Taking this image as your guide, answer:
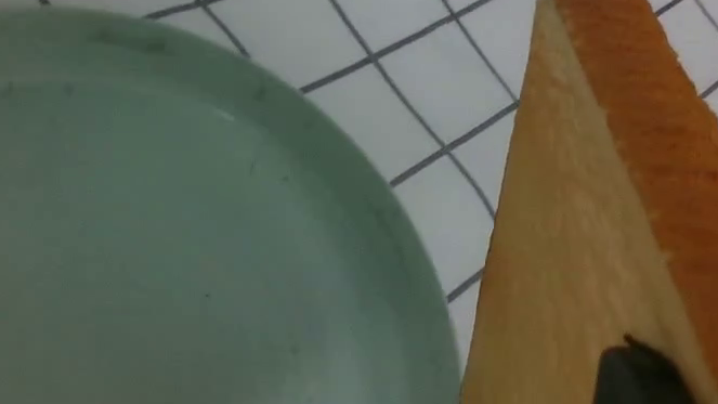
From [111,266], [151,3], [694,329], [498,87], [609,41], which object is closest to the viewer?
[694,329]

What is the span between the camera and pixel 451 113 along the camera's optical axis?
0.380 meters

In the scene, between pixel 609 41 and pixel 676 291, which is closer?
pixel 676 291

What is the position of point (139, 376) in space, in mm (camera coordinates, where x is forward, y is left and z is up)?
(262, 59, -47)

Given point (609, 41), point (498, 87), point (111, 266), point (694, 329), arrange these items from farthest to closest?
point (498, 87) → point (111, 266) → point (609, 41) → point (694, 329)

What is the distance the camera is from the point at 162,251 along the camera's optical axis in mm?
281

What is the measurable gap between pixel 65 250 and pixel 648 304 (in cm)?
19.3

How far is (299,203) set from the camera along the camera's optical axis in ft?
1.004

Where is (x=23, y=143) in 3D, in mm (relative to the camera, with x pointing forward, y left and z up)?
(271, 94, 16)

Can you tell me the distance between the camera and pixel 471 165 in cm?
37.4

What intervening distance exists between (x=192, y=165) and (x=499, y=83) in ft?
0.518

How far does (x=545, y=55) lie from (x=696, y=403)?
66 millimetres

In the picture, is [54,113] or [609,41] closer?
[609,41]

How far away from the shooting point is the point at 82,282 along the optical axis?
0.264 meters

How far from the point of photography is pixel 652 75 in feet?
0.418

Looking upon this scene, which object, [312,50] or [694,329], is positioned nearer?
[694,329]

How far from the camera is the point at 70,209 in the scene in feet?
0.889

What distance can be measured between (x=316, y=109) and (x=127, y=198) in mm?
63

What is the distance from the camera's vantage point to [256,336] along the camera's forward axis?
28.6cm

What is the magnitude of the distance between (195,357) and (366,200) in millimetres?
72

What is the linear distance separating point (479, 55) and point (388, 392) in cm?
16.8

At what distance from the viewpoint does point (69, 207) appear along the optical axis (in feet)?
0.890

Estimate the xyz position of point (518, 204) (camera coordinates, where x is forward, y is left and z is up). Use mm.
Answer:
(167, -27, 0)
